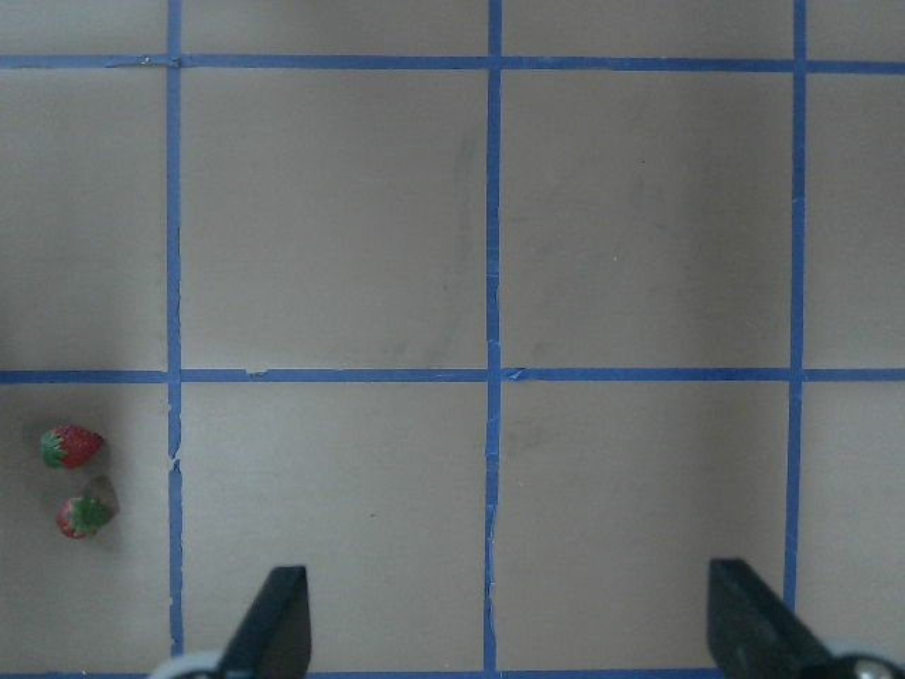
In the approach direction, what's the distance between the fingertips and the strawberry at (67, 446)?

31 cm more.

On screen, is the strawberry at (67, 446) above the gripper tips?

Yes.

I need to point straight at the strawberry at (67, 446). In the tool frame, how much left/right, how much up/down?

The gripper should go 30 cm to the left and 5 cm down.

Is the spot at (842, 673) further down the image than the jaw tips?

Yes.

